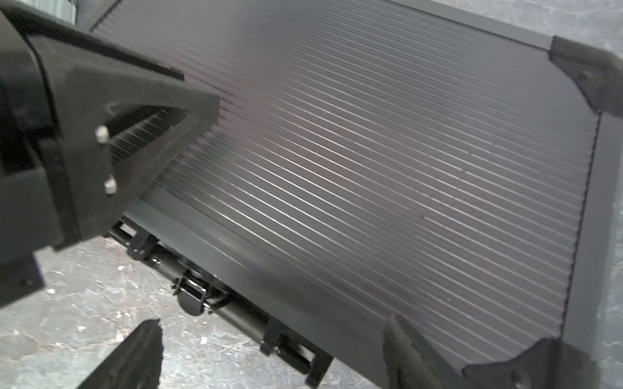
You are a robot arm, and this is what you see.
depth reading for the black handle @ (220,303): 15 centimeters
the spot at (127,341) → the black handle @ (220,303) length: 8 centimeters
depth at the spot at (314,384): 15 centimeters
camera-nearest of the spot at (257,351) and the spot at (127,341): the spot at (127,341)
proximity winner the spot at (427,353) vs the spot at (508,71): the spot at (427,353)
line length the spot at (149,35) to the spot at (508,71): 22 centimeters
